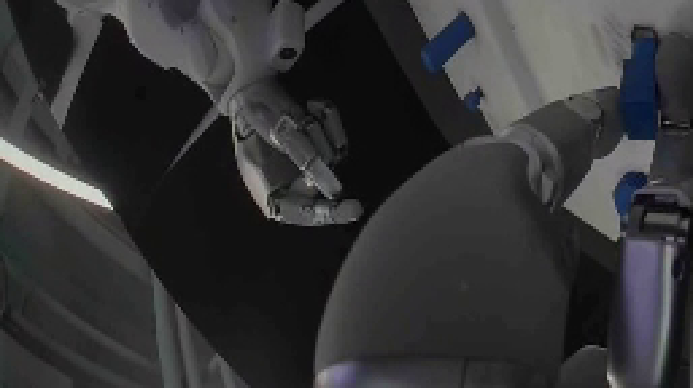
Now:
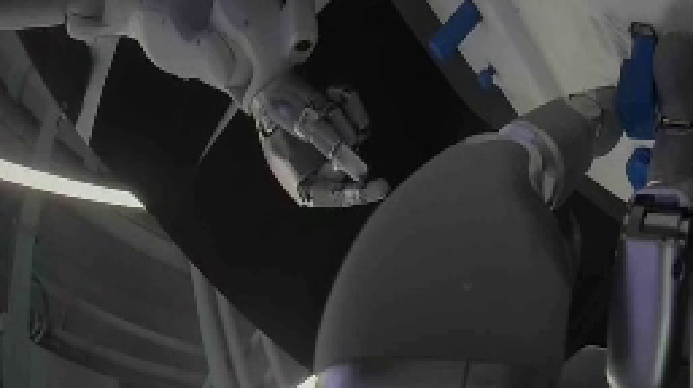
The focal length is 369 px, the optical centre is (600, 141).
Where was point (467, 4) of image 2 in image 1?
[461, 17]
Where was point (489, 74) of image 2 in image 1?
[476, 96]
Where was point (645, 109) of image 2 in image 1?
[648, 108]
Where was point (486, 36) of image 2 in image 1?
[477, 53]
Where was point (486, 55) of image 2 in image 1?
[474, 75]
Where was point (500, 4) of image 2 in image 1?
[495, 18]
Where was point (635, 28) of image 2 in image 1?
[636, 32]
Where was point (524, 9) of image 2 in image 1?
[519, 25]
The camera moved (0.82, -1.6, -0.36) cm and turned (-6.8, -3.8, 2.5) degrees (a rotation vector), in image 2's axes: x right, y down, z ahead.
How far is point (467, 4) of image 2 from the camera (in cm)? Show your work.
Same point in image 1: (461, 17)
Lens distortion: too large to triangulate
Estimated depth ≈ 22.5 cm
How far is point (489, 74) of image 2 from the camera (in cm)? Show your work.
Same point in image 1: (476, 96)
Lens distortion: too large to triangulate
Estimated depth ≈ 29.7 cm
